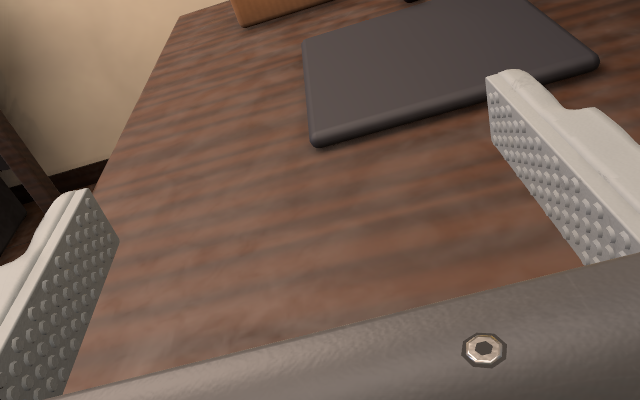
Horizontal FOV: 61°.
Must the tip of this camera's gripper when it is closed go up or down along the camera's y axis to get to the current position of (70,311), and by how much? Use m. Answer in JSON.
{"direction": "down", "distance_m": 0.036}

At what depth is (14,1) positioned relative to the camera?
1.908 m

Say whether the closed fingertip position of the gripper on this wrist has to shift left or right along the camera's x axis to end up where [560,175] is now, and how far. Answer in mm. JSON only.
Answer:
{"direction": "right", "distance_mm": 55}

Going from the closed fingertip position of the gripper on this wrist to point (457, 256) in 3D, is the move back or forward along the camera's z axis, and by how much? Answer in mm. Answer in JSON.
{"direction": "forward", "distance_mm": 208}

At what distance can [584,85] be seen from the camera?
0.477 metres

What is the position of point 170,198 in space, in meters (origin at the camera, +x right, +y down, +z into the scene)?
(-0.144, -0.001, 0.526)

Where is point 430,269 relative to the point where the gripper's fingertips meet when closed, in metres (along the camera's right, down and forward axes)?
(0.080, 0.056, 0.205)

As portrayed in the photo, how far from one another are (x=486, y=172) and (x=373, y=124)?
0.124 meters

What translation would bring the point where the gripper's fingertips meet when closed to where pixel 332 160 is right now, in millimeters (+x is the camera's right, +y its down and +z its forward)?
(19, -26, 345)

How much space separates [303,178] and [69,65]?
1.883 m

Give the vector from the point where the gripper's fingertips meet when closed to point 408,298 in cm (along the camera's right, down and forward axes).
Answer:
(6.4, 7.2, 19.1)

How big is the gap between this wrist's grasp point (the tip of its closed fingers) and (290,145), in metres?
0.392

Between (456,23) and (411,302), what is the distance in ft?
1.292

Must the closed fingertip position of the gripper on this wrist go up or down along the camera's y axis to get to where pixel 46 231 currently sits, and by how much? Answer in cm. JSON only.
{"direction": "down", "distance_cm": 1.8}

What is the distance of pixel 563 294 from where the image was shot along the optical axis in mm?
62

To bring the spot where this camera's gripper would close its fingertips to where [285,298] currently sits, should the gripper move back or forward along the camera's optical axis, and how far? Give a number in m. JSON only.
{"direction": "forward", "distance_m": 0.222}

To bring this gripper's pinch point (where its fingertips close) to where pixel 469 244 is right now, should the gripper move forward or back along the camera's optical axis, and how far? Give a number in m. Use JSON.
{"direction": "forward", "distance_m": 0.213}

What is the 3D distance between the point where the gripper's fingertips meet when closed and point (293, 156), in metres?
0.372

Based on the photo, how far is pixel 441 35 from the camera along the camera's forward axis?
602 millimetres

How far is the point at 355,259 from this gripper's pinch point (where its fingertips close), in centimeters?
24.1
